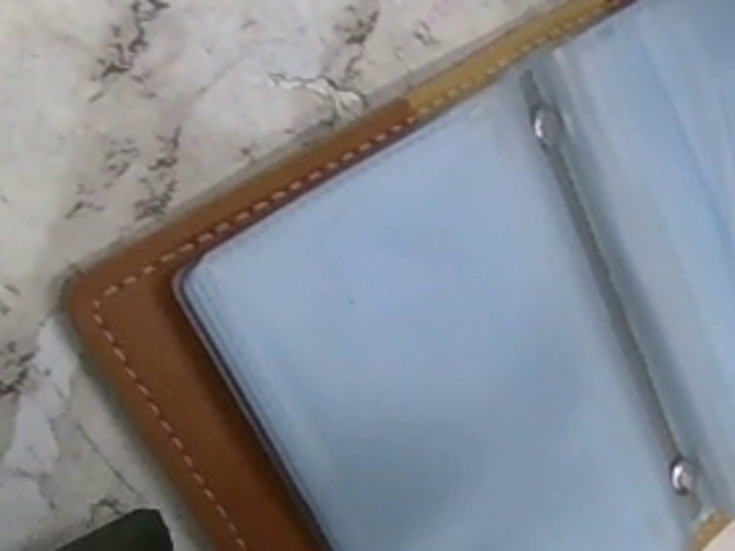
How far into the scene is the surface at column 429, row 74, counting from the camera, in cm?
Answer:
Depth: 18.2cm.
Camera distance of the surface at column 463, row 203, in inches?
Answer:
Its depth is about 6.9in.
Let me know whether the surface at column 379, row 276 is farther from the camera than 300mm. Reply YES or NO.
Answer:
NO
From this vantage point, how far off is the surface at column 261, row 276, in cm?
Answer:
Estimated at 15.7cm.
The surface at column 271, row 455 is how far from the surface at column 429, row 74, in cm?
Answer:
Close to 6.4cm.
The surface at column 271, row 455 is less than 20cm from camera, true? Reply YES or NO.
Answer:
YES
